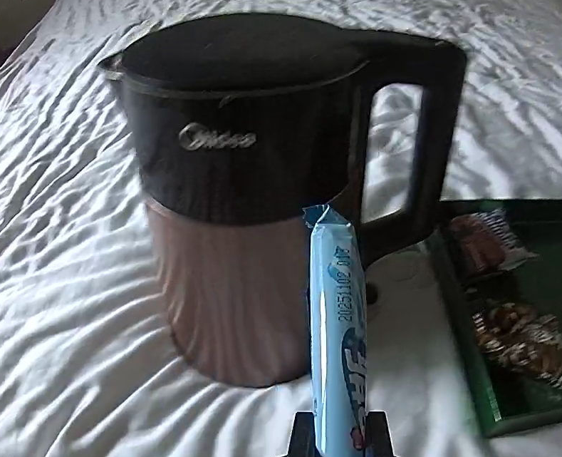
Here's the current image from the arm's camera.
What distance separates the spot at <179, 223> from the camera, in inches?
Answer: Depth: 9.0in.
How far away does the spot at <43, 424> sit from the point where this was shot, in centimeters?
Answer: Looks like 27.6cm.
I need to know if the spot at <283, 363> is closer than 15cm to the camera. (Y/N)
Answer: N
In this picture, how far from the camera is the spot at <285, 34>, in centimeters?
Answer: The camera is 21.3cm from the spot at <285, 34>.
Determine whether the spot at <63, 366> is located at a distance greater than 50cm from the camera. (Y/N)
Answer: N
